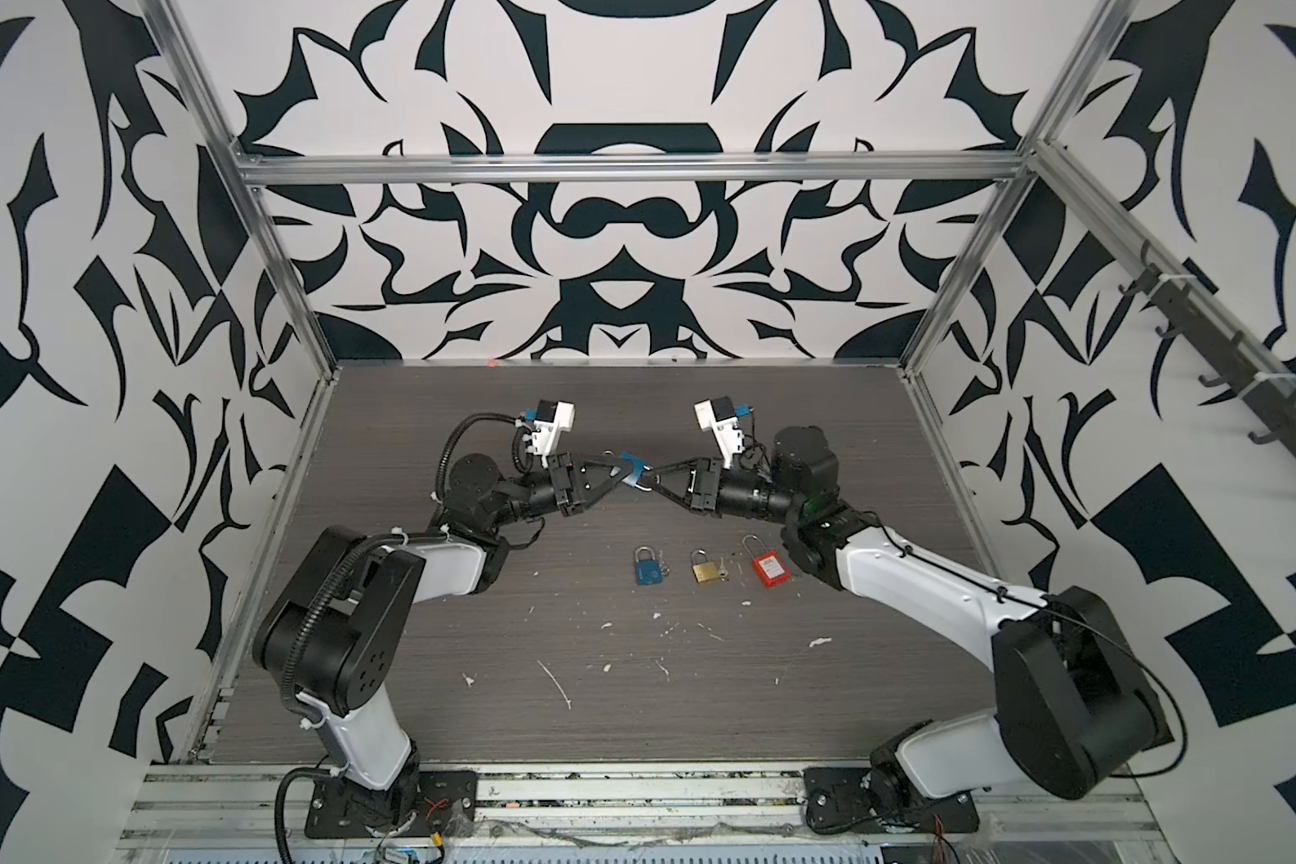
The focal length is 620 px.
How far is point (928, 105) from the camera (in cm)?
90.6
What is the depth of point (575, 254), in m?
1.100
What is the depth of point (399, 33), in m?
0.823
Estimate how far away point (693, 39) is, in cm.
83.0
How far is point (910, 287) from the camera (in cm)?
115.2
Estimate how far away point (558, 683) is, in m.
0.851
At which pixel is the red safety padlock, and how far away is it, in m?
(769, 575), 0.936 m
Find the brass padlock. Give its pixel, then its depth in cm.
(704, 569), 96.5 cm
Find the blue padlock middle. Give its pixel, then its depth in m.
(649, 571), 0.950 m
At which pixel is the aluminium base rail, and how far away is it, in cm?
(540, 802), 76.6 cm
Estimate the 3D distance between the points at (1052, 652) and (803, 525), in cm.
26.5
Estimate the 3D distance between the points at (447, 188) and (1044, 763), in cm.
100.6
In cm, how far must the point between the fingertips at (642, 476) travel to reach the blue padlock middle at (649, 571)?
23.3
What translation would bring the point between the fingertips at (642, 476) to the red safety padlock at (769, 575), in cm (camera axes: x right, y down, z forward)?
20.5, 16.1, 15.4
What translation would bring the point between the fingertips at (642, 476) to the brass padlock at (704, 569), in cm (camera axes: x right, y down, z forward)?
11.1, 15.9, 18.3
